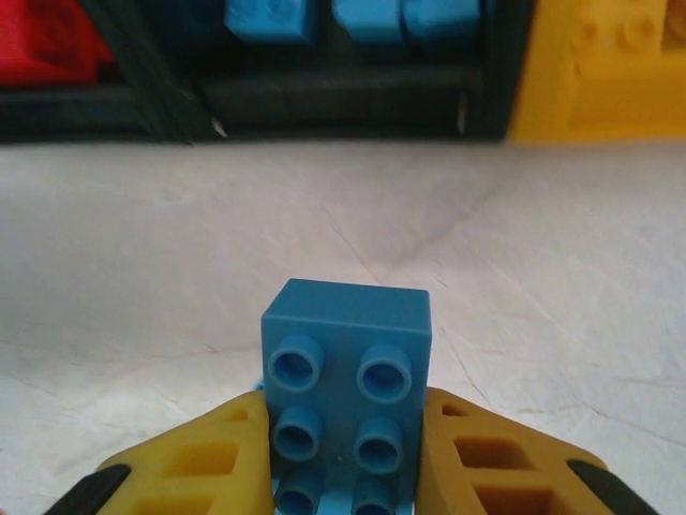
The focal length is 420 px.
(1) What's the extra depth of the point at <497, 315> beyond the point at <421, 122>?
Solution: approx. 3.6 cm
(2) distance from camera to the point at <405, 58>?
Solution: approx. 16.3 cm
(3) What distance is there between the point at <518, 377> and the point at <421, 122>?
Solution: approx. 11.3 cm
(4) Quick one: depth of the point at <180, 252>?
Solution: approx. 21.2 cm
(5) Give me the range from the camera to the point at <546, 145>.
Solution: approx. 16.4 cm
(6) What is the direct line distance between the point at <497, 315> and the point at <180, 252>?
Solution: approx. 15.3 cm
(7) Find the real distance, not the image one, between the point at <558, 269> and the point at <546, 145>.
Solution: approx. 5.0 cm
